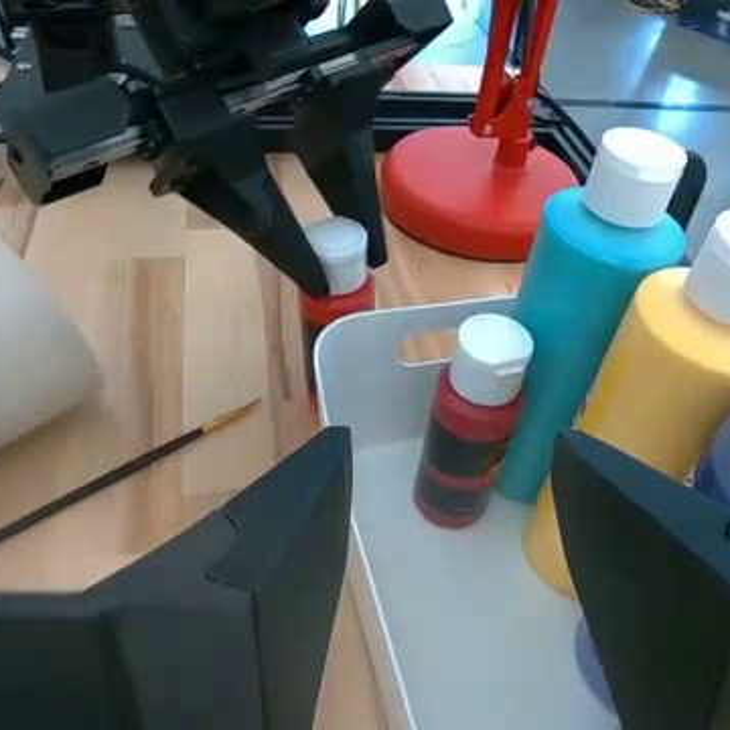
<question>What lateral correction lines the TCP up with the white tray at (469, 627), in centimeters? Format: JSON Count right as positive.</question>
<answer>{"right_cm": 1.6}</answer>
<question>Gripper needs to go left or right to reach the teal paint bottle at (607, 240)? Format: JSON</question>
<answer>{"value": "right"}</answer>
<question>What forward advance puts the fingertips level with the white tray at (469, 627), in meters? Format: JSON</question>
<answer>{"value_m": 0.111}</answer>
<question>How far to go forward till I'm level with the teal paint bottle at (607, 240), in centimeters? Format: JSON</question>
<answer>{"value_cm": 11.7}</answer>
